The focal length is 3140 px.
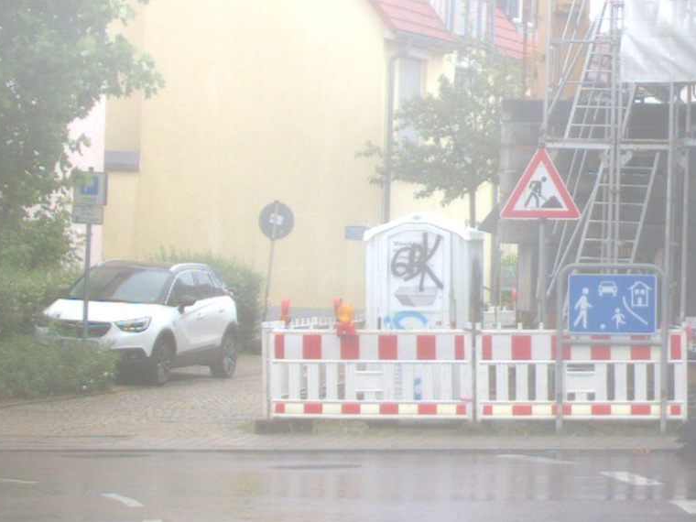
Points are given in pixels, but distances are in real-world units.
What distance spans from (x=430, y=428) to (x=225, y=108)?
2641 centimetres

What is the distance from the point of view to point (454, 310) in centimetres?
3283

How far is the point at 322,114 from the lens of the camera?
2277 inches

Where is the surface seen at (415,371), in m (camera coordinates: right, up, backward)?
(0.69, -1.11, -31.95)

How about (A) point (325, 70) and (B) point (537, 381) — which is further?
(A) point (325, 70)

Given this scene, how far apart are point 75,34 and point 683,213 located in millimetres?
7258

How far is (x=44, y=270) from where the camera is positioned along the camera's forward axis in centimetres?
4190

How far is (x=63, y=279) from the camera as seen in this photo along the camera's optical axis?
42.6 m

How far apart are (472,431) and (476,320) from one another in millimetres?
1422

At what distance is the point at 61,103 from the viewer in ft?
120

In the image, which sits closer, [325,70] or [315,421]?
[315,421]

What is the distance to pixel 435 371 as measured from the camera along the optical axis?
31.9 m

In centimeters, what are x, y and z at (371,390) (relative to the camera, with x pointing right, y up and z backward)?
(24, -132, -3203)

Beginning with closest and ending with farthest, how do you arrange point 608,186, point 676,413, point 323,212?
point 676,413, point 608,186, point 323,212

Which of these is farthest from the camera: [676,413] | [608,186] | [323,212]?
[323,212]

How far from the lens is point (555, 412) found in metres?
31.6

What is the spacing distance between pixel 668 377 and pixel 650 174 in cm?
491

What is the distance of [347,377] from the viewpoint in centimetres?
3663

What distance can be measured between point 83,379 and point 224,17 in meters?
21.0

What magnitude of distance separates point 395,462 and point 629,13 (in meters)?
5.89

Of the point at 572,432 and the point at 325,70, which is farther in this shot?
the point at 325,70

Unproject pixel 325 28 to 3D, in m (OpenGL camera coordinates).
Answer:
(-0.40, 4.22, -57.80)

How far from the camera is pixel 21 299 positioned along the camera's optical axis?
4106cm
